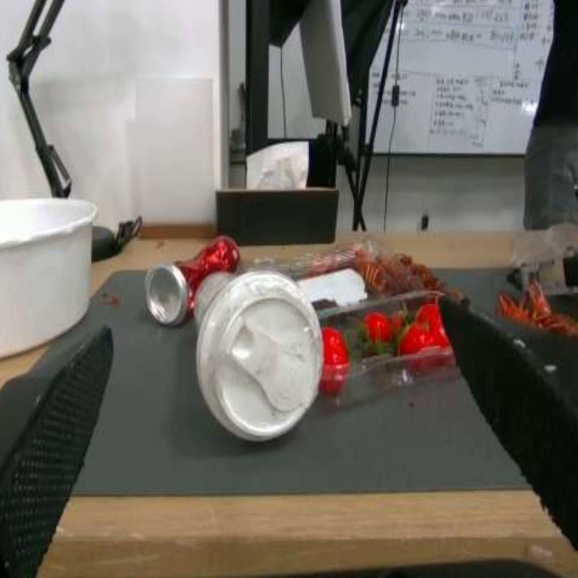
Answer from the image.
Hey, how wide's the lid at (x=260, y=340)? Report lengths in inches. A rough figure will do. 3in
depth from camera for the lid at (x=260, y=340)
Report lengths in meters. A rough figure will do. 0.27m
